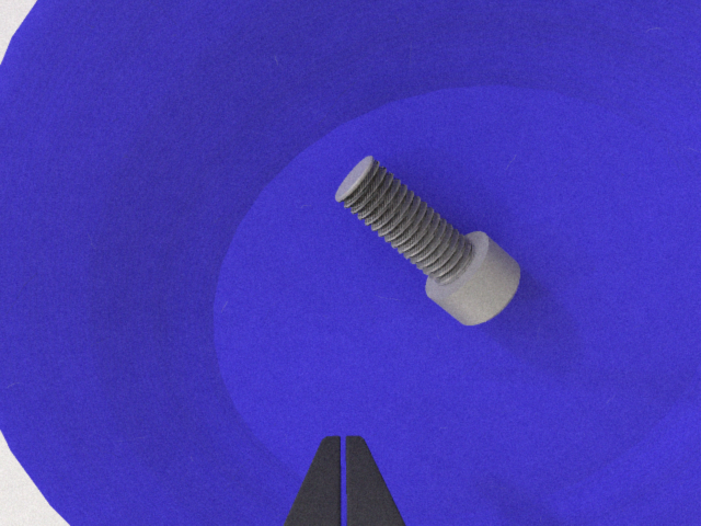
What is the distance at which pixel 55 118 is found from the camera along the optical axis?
9.2 centimetres

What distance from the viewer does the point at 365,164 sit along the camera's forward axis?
101 millimetres

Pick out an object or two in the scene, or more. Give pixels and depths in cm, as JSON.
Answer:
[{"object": "plate", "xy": [303, 319], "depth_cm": 13.0}, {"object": "bolt", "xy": [433, 244], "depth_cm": 10.5}]

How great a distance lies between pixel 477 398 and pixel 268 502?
0.228 feet

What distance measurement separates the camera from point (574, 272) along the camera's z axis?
12.4 cm

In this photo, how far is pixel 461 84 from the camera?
0.105 metres

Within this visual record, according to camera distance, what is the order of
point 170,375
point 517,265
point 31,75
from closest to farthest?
point 31,75, point 517,265, point 170,375

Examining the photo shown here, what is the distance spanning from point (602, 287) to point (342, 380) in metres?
0.071

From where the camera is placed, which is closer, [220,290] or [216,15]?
[216,15]

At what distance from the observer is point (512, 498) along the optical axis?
0.159 metres

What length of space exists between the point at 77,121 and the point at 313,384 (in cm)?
8.4

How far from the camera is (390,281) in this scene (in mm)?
125

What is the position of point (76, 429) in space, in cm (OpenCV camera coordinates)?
(-6.8, 4.1, 12.7)

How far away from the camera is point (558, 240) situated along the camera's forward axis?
0.396ft

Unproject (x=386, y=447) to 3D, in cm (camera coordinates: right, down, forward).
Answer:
(1.0, 5.4, 14.9)

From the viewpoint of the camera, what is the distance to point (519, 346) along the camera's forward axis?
0.134m

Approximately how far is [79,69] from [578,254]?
112 mm

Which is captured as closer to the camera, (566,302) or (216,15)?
(216,15)
